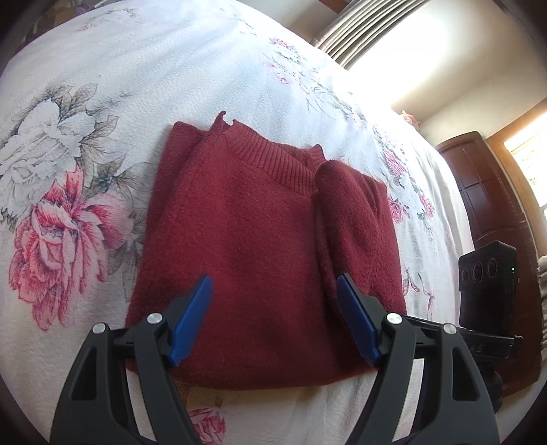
Need the closer of point (369, 358) and point (133, 303) to the camera.
point (369, 358)

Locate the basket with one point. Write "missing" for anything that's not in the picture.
missing

Point to the sweater. Write "missing" for anything that's not in the picture.
(253, 253)

Can you tell how far point (203, 221) is from the camera, in m? Roughly is fine.
around 0.16 m

